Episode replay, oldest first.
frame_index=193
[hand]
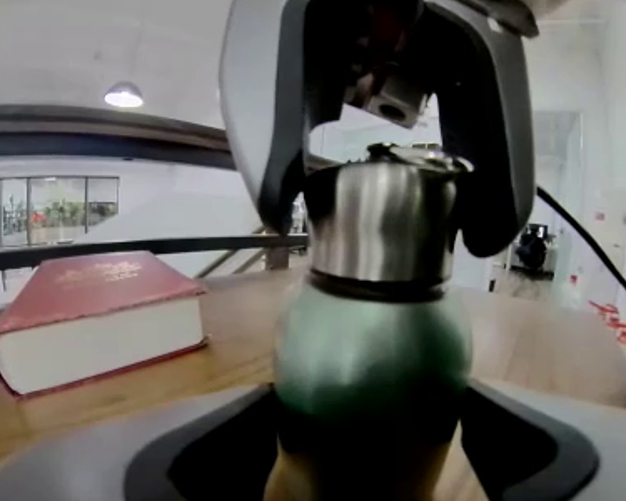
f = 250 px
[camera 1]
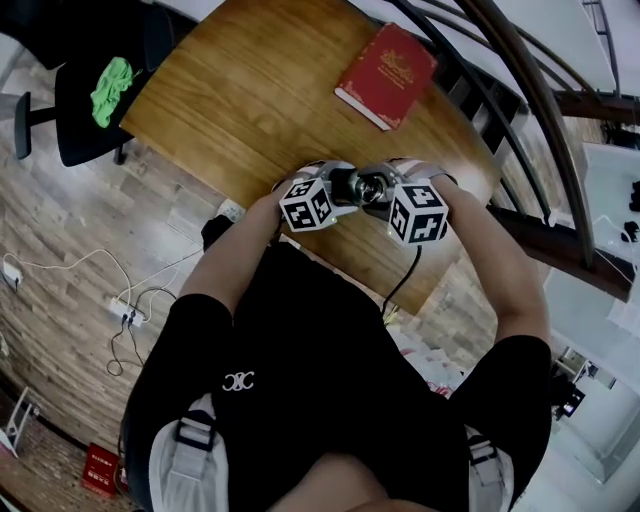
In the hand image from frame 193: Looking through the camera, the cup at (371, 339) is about 7 centimeters away.
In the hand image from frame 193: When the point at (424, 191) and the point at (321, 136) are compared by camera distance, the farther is the point at (321, 136).
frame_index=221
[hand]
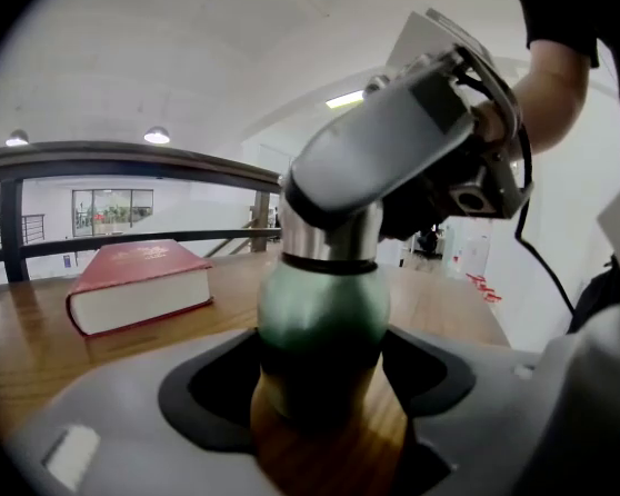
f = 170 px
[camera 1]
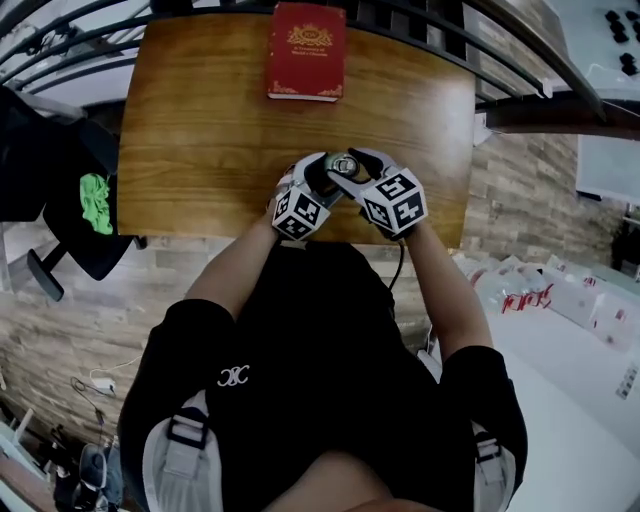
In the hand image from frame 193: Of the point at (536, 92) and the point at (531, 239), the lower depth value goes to the point at (536, 92).
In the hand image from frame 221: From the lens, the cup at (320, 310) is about 8 centimeters away.
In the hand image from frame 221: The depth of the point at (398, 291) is 28 centimeters.
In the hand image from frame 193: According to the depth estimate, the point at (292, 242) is 70 centimeters from the camera.
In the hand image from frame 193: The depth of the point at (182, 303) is 20 centimeters.
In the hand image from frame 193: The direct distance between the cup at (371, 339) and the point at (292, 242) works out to 64 centimeters.
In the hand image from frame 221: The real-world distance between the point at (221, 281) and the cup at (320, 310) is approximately 26 centimeters.
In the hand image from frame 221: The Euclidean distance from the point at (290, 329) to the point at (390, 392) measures 10 centimeters.
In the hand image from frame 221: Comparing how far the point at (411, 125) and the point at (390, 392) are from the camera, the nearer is the point at (411, 125).
